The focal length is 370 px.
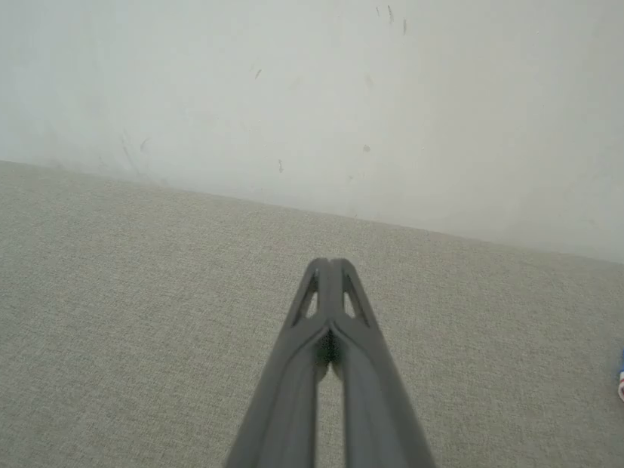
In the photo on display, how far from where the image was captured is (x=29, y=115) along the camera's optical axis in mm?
642

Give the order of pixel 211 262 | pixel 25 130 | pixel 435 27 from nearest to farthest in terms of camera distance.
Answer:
pixel 211 262
pixel 435 27
pixel 25 130

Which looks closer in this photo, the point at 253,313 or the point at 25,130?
the point at 253,313

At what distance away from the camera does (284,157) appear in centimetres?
55.1

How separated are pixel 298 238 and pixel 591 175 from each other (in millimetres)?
379

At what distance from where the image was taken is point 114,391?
234mm

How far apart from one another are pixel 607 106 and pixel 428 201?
0.24 meters

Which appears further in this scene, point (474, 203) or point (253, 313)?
point (474, 203)

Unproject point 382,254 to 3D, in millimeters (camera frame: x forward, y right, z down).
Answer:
(373, 71, 20)

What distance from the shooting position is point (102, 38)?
0.52 meters

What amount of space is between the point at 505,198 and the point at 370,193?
18.4 centimetres

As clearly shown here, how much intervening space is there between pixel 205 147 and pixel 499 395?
1.658 feet

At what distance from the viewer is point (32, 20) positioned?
53.6 centimetres

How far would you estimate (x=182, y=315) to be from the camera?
0.28 meters

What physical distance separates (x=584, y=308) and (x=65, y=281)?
1.462ft

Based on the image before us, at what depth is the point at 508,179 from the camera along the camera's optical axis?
0.48 metres

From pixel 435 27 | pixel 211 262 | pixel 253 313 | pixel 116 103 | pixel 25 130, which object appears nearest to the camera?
pixel 253 313

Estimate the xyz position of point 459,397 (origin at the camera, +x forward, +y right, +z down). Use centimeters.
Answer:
(24.0, 9.6, 10.6)

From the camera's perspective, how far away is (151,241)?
364 mm

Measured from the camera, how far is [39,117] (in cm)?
63.8

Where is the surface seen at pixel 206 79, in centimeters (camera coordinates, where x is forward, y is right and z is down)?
(51.5, -14.6, -21.3)

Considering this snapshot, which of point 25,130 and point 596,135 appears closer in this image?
point 596,135

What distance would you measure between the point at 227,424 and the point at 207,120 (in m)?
0.45
